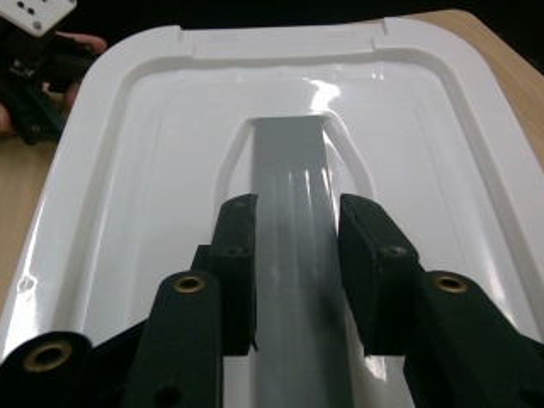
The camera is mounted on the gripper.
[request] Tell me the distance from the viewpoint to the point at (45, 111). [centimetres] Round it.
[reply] About 30 centimeters.
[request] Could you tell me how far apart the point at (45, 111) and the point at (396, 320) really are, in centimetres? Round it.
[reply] About 32 centimeters.
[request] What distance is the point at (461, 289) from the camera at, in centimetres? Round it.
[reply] About 7 centimeters.
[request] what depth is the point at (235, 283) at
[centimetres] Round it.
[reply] About 8 centimeters.
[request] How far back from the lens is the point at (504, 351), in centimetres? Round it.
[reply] About 5 centimeters.
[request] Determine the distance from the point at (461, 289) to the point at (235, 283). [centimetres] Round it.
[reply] About 4 centimeters.
